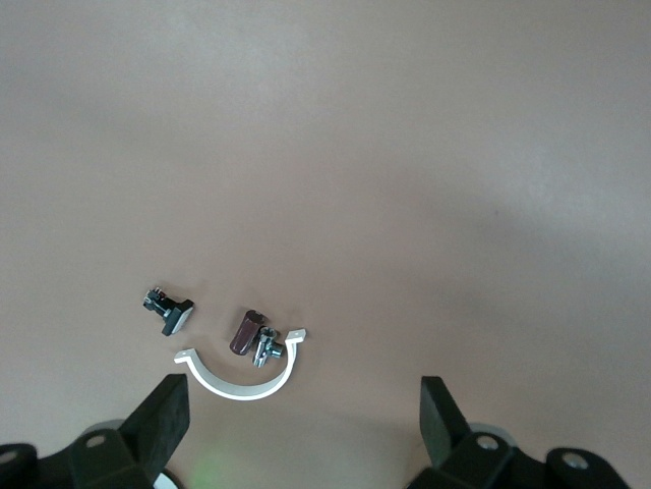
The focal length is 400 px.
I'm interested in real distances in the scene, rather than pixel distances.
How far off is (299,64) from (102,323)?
46.7cm

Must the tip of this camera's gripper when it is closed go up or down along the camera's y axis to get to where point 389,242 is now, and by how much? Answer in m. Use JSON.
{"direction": "up", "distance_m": 0.070}

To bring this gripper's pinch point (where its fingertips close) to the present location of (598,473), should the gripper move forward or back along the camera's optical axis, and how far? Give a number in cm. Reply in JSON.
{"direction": "back", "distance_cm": 7.3}

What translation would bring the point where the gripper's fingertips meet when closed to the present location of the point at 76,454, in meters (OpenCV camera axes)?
(-0.054, -0.010, -0.065)

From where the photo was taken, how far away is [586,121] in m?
0.461

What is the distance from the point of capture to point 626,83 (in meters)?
0.446

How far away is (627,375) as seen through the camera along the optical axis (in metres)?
0.563

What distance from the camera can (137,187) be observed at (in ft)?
1.709

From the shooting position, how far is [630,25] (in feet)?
1.410

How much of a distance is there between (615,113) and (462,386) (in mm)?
408

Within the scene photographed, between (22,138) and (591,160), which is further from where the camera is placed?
(22,138)

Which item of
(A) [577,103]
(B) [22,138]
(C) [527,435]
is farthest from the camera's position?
(C) [527,435]

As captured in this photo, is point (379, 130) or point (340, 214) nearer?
point (379, 130)

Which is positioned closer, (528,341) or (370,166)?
(370,166)

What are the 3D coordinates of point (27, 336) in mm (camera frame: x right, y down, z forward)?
(-465, 136, 604)

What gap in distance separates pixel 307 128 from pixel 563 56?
0.302m

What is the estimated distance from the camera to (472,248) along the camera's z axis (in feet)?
1.700

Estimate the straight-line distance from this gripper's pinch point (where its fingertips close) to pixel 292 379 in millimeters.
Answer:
458

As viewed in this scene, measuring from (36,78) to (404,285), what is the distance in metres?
0.537

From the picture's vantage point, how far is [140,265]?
0.556 metres

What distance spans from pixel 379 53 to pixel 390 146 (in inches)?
4.15

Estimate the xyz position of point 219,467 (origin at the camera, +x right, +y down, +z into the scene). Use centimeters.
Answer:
(-18.5, 36.9, 66.2)

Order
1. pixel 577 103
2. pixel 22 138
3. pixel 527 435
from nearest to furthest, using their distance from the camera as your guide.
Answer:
pixel 577 103
pixel 22 138
pixel 527 435

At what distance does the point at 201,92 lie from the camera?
478mm

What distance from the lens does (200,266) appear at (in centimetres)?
55.0

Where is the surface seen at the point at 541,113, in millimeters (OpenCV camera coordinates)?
(251, -160, 462)

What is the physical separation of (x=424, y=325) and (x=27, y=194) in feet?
1.890
